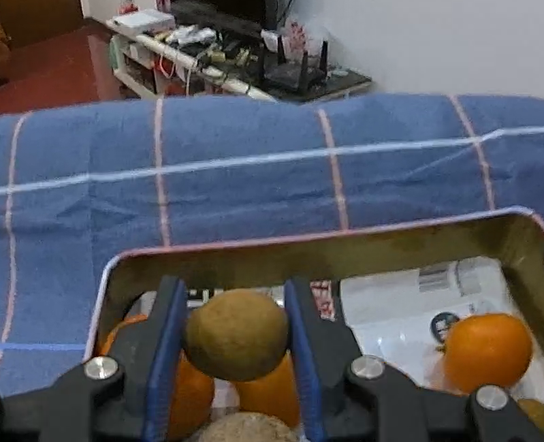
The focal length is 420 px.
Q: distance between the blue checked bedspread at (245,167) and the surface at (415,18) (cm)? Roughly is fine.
108 centimeters

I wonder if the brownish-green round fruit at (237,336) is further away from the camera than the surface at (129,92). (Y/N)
N

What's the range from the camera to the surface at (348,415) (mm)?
75 millimeters

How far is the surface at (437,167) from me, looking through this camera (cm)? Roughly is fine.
22 centimeters

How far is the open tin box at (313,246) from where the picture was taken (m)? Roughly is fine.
0.18 meters

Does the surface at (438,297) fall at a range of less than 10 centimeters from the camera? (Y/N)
N

